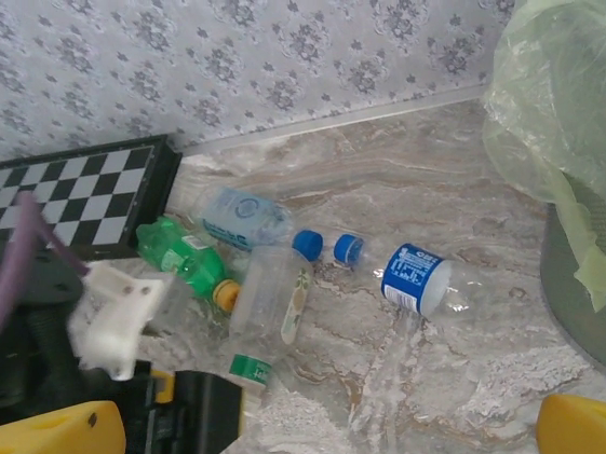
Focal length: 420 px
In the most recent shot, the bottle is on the right.
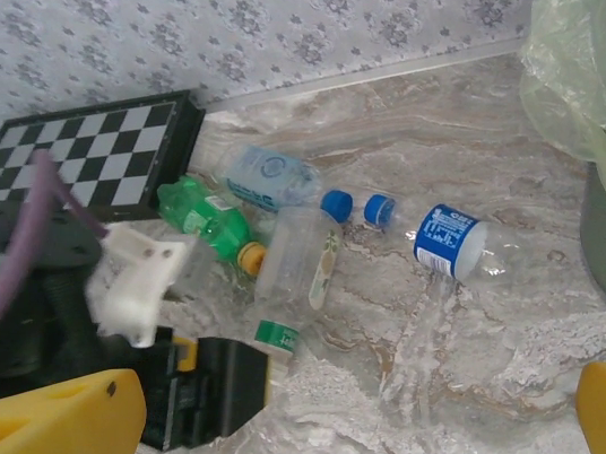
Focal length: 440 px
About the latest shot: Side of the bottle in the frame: right.
